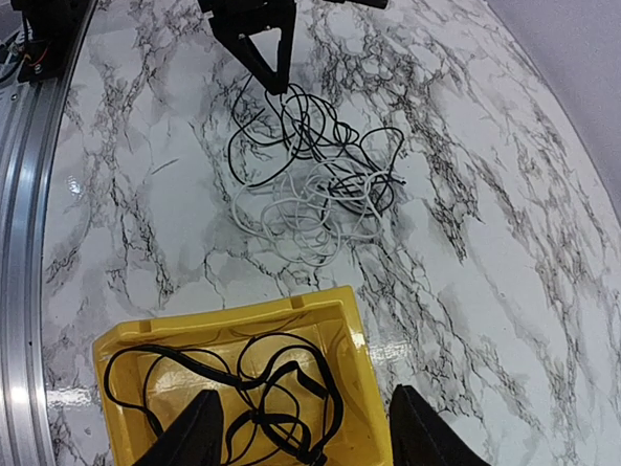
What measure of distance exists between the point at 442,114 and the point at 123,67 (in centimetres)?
38.4

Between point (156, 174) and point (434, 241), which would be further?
point (434, 241)

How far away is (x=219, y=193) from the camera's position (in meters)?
0.310

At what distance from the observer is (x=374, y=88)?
1.292 feet

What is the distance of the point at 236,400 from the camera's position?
0.795 feet

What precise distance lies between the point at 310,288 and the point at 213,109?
0.205 meters

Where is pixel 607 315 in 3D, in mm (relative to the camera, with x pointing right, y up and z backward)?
(367, -104, -332)

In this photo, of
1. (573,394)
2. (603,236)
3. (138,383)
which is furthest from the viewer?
(603,236)

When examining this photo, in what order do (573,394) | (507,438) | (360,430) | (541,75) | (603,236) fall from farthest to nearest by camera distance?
(541,75) > (603,236) > (573,394) > (507,438) > (360,430)

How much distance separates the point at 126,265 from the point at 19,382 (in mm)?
146

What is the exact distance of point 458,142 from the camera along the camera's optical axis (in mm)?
384

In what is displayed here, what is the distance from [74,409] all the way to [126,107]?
29.5cm

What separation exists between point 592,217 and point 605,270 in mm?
76

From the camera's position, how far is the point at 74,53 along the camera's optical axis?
0.354 metres

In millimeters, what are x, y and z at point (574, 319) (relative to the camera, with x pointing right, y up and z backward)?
(295, -99, -322)

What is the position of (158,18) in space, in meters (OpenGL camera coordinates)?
(-0.203, 0.287, -0.394)

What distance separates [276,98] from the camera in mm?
363

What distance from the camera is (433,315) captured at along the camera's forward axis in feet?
0.981

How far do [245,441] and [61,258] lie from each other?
0.215 metres

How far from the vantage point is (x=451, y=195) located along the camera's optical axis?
0.352m

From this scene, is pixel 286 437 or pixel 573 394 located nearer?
pixel 286 437

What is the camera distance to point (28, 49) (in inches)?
12.73

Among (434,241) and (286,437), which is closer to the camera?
(286,437)
